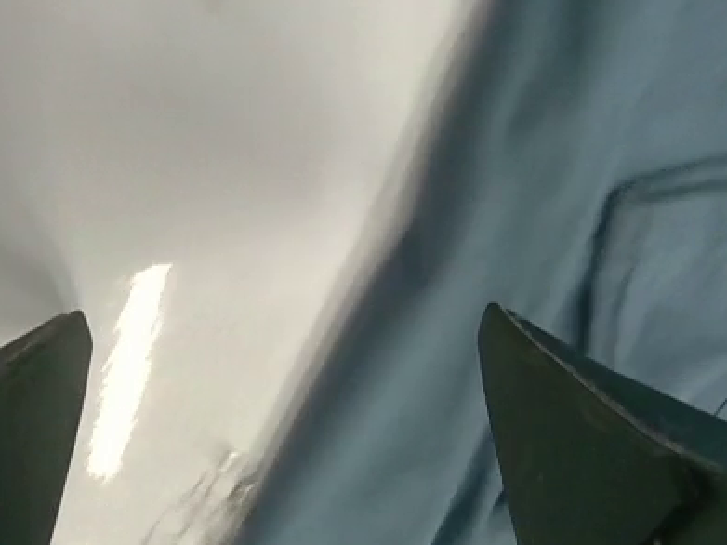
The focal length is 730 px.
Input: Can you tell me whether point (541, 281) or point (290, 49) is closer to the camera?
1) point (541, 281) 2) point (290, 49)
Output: 2
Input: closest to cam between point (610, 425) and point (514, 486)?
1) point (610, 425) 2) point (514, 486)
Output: 1
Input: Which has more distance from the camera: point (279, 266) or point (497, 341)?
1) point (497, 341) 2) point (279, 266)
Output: 2
